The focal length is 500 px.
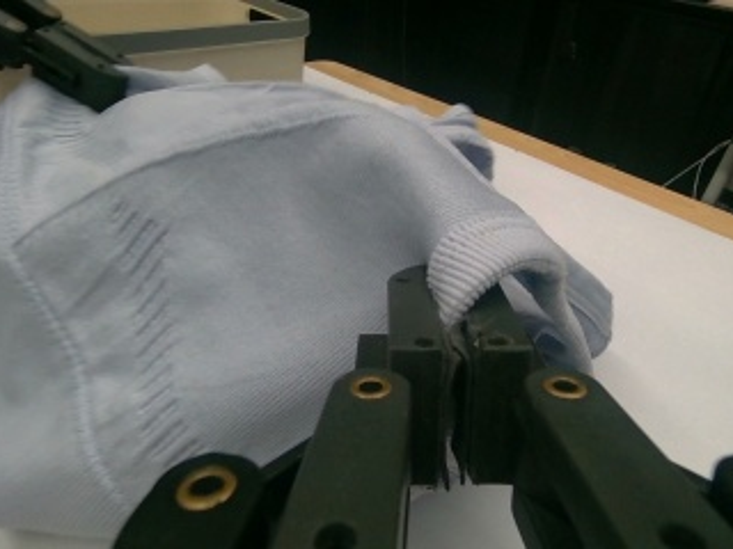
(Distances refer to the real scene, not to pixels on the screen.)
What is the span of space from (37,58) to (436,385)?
253 millimetres

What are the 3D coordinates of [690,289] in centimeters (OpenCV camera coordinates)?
(20.8, 1.0, 30.5)

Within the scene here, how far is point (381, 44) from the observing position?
1.54 metres

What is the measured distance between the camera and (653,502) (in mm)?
49

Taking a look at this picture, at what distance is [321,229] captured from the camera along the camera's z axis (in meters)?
0.15

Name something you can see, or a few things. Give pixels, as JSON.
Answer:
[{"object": "ribbed hem", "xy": [486, 257]}]

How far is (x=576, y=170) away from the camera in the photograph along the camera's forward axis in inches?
19.08

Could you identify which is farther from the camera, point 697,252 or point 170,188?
point 697,252

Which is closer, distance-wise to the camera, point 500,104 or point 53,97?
point 53,97

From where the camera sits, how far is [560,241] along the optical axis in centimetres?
34.1

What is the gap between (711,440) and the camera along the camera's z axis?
21.3 cm

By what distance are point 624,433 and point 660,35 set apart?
1.73 meters

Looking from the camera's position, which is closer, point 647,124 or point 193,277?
point 193,277

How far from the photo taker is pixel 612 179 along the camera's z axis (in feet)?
1.56

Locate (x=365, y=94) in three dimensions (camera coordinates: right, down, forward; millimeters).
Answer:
(0, -209, 579)

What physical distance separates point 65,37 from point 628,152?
5.701ft

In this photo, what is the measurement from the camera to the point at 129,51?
0.37 m
